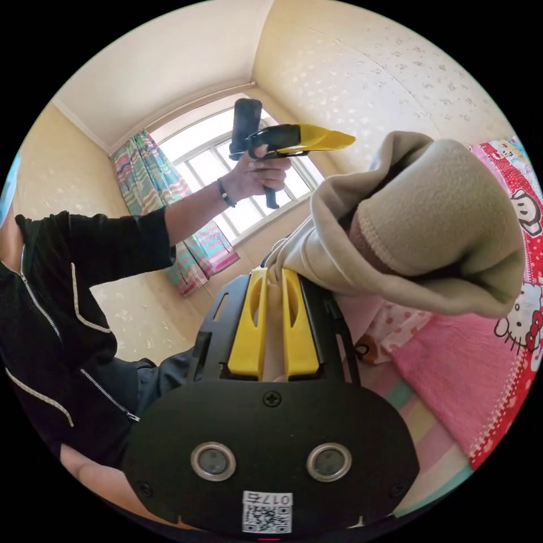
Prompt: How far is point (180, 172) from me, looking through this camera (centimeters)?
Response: 158.4cm.

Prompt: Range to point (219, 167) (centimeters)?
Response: 171.2cm.

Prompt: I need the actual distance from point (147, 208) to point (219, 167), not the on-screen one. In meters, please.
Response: 1.062m.

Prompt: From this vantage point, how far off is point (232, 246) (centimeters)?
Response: 157.9cm.

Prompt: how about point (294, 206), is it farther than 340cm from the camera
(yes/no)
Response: No.

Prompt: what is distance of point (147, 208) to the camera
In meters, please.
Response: 1.215m.

